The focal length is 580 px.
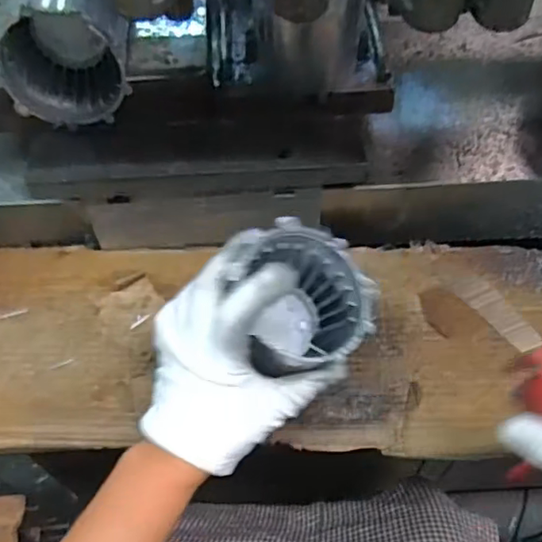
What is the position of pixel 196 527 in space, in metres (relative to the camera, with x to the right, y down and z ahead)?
(-0.096, 0.327, 0.686)

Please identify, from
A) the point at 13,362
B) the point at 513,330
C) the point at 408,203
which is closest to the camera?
the point at 513,330

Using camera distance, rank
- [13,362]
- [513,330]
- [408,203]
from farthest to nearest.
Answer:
[408,203], [13,362], [513,330]

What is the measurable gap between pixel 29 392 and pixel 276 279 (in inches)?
10.44

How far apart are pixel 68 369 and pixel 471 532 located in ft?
1.50

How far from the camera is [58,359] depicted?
1.668 feet

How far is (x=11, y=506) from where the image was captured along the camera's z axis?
0.55 m

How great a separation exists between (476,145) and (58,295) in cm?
42.4

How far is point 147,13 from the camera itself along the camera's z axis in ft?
1.08

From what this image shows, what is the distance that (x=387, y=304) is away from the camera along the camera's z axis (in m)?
0.53

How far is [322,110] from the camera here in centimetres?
53.0

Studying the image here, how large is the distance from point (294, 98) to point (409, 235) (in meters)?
0.18

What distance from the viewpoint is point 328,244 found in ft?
1.34

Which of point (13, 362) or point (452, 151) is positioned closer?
point (13, 362)

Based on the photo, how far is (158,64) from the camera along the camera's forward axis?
0.51 m

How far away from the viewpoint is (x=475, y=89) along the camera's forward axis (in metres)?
0.64

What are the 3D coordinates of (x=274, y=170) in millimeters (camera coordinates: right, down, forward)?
(3, -80, 518)

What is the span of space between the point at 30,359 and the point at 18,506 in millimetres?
165

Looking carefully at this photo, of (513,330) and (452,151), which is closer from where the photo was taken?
(513,330)

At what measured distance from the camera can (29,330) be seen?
1.740 ft

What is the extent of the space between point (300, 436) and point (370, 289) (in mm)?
138

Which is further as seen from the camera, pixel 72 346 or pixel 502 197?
pixel 502 197

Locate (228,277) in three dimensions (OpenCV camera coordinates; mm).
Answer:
(-27, 7, 372)
